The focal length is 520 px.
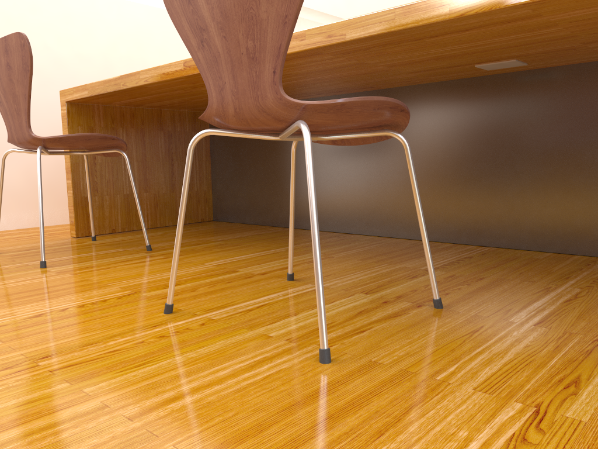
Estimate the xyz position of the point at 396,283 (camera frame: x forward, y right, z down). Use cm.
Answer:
(125, 24, 14)

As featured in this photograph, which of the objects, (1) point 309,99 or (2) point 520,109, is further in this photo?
(1) point 309,99

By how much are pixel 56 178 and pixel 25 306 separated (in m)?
1.73

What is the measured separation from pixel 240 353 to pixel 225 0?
0.57 meters

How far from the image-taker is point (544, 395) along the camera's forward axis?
65 centimetres

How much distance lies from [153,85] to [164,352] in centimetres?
115

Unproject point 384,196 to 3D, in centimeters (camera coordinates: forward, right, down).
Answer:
(198, 33, -11)

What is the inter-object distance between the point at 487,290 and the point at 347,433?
0.71 metres

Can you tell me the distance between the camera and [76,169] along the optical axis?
215 cm

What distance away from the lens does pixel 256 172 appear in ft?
8.01

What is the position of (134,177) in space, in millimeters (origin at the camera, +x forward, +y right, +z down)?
(2346, -745, -213)

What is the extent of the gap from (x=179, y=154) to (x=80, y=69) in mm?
763

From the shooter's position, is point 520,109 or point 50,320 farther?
point 520,109

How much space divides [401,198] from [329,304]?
95 centimetres

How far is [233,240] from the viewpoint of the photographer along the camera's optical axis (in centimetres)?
200

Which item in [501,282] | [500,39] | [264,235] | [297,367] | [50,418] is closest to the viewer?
[50,418]

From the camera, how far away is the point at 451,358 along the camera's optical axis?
78 cm

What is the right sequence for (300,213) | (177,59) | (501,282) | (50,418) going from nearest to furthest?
(50,418), (501,282), (300,213), (177,59)

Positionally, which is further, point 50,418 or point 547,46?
point 547,46

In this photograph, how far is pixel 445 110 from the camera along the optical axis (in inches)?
69.9

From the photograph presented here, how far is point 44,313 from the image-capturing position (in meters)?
1.07

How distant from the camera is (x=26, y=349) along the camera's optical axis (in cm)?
86

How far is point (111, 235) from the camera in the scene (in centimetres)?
221
